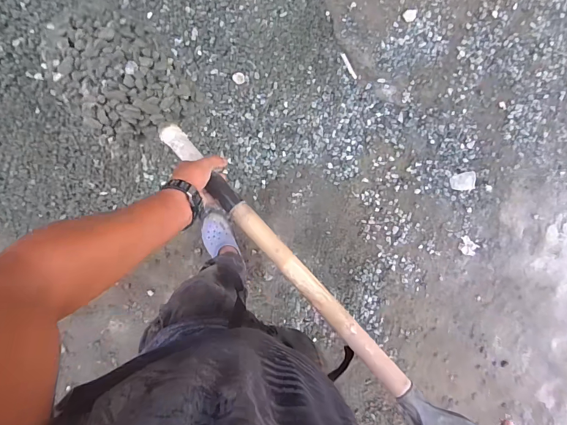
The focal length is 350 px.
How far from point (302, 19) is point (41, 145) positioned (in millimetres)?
1047

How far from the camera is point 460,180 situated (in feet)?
4.918

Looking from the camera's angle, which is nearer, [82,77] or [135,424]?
[135,424]

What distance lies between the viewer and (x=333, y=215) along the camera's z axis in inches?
58.81

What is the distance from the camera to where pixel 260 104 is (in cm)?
133.2

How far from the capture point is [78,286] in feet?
1.153

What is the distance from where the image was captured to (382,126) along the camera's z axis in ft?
4.978

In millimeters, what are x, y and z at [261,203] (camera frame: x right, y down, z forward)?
(-90, -38, 1442)

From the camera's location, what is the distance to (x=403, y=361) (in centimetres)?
146.5

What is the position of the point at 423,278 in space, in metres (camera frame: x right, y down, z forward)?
(0.600, 0.283, 1.491)

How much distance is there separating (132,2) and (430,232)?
1.479 m

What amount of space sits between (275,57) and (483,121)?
35.70 inches

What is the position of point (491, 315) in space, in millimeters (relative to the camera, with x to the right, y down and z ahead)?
(892, 440, 1484)

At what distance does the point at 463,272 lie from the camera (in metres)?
1.501

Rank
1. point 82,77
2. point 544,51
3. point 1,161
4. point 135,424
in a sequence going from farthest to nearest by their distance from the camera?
point 544,51 > point 1,161 > point 82,77 > point 135,424

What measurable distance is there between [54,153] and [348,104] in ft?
3.722

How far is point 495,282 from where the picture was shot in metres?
1.500

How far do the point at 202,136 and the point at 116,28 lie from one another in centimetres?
66.2

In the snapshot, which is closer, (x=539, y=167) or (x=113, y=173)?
(x=113, y=173)

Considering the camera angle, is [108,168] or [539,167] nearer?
[108,168]

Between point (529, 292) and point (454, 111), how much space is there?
83.9 centimetres

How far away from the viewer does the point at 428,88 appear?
1443mm

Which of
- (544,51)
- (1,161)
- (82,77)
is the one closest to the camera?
(82,77)
